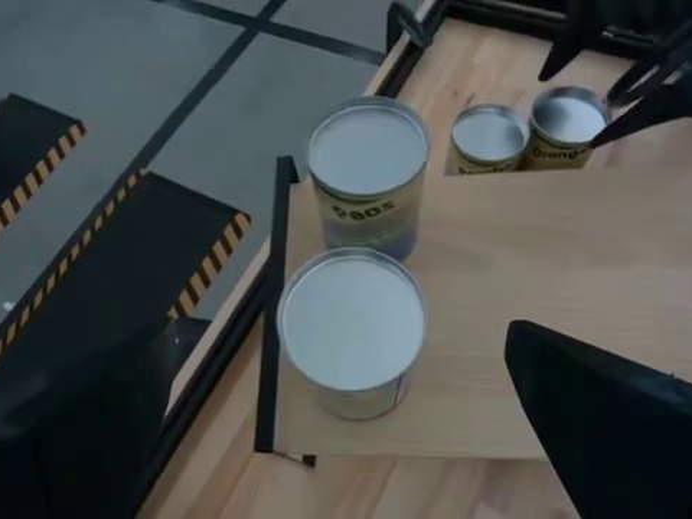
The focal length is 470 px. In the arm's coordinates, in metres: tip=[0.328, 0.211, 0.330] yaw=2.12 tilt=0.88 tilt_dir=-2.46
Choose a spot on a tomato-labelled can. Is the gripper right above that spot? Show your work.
Tomato-labelled can: pixel (490, 134)
Spot straight below the gripper: (380, 457)
Error right in the picture: about 0.120 m
Error up in the picture: about 0.280 m
Picture right, in the arm's axes = (cos(yaw), sin(yaw)) = (cos(2.12), sin(2.12)) = (-0.522, 0.853)
Picture up, in the arm's axes = (-sin(yaw), cos(yaw)) = (-0.853, -0.522)
Move = error right * picture right + error up * picture up = 0.120 * (-0.522, 0.853) + 0.280 * (-0.853, -0.522) = (-0.301, -0.044) m
Goal = tip + move = (0.328, 0.211) + (-0.301, -0.044) = (0.027, 0.167) m
Length of the move = sqrt((-0.301)^2 + (-0.044)^2) = 0.304 m
Lined up (within 0.02 m)? 0.304 >= 0.02, so no
